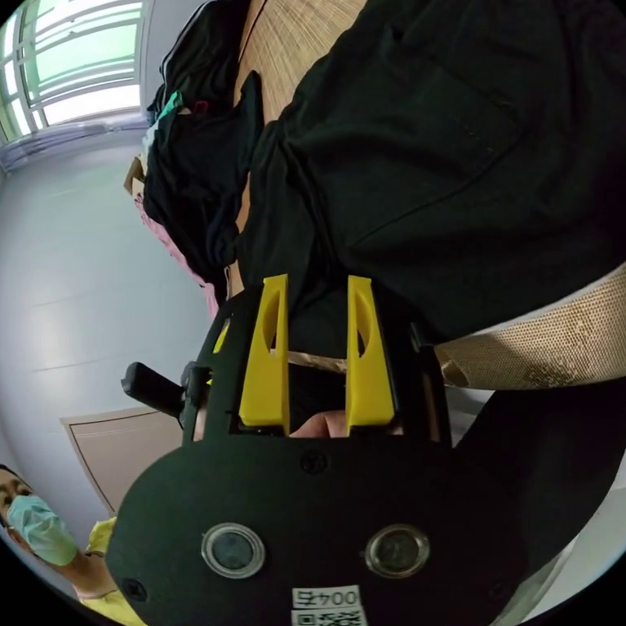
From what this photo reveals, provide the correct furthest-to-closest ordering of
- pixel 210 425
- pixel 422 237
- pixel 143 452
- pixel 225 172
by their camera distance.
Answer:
pixel 143 452, pixel 225 172, pixel 422 237, pixel 210 425

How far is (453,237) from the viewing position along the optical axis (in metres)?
0.09

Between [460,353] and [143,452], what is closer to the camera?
[460,353]

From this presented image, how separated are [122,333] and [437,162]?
82.55 inches

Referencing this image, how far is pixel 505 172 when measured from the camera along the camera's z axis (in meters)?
0.06

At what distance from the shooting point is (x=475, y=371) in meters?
0.12

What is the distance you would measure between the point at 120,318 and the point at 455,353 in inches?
82.20

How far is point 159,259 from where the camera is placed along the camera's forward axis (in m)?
1.64

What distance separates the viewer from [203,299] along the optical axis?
6.027 feet

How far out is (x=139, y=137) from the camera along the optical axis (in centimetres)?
151.0

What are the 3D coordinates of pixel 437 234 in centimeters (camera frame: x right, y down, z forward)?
(6.0, -3.7, 9.6)

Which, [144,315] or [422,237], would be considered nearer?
[422,237]

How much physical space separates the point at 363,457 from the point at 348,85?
7.95 inches

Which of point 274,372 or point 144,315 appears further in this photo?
point 144,315

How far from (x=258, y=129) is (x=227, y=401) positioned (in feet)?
1.35

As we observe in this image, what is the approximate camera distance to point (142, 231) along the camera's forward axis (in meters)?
1.54

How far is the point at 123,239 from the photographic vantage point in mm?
1459

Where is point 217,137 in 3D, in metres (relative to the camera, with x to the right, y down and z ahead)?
(-0.230, -0.405, 0.408)

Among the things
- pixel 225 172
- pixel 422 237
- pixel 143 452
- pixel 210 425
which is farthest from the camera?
pixel 143 452

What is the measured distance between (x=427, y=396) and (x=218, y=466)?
6.4cm

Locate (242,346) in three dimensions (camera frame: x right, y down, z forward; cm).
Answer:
(-2.6, 1.2, 8.1)

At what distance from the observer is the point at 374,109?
102mm

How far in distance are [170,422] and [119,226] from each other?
1690mm
